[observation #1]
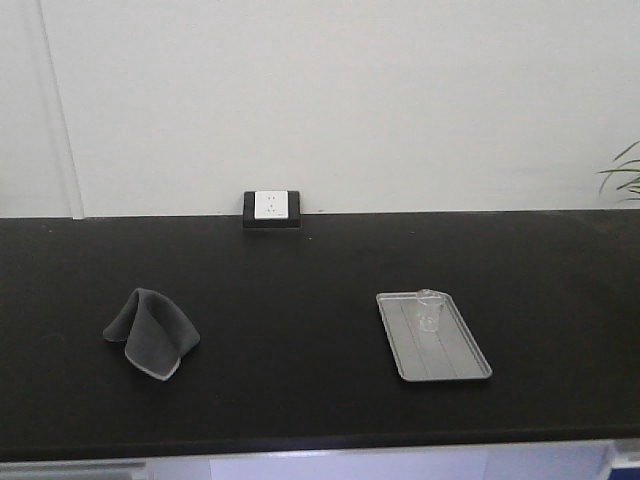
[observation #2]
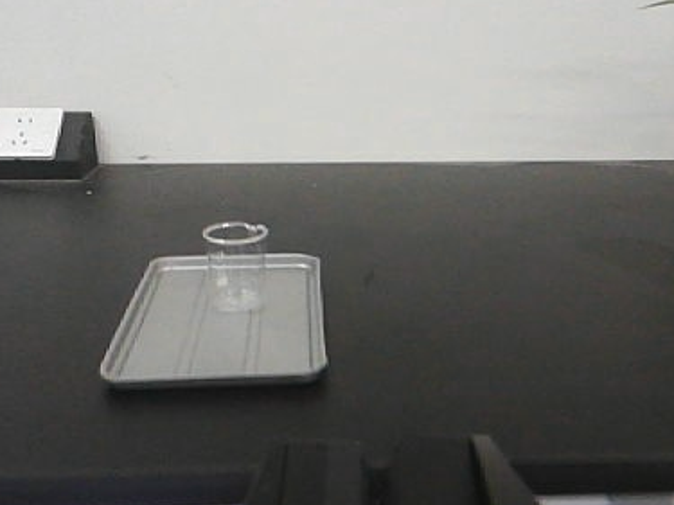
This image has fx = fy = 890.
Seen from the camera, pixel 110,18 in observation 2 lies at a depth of 44.4in.
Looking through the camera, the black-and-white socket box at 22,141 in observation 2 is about 43.5in away.
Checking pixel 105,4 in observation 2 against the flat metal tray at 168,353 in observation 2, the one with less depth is the flat metal tray at 168,353 in observation 2.
